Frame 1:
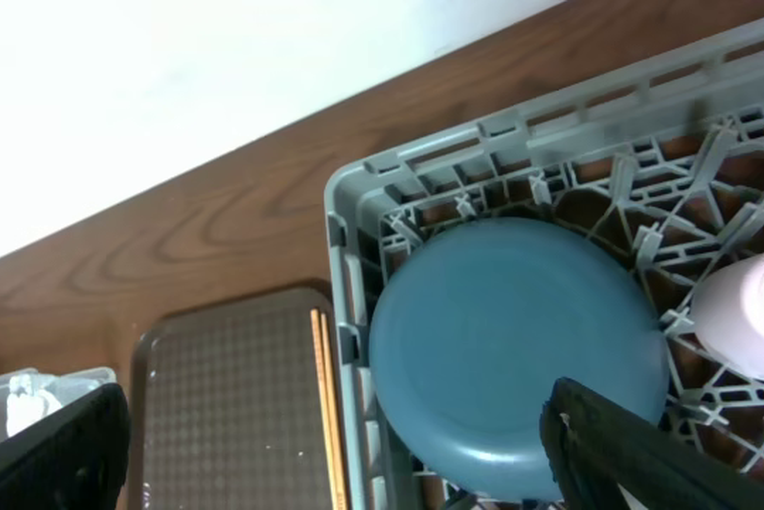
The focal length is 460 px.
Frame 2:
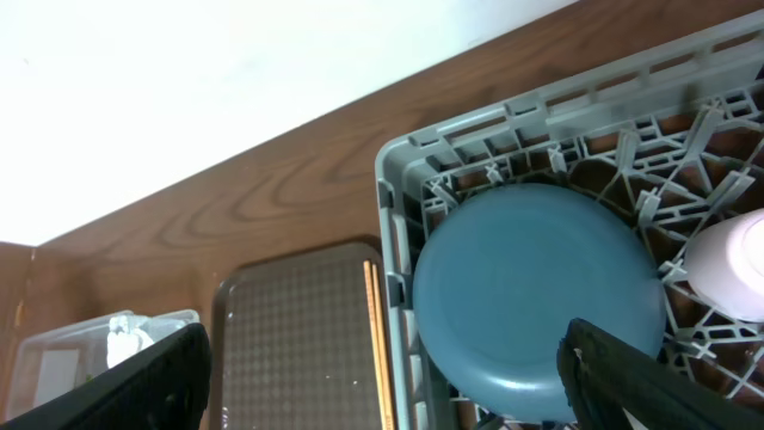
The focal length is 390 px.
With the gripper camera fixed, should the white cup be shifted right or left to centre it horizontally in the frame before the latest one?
left
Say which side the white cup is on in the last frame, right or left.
right
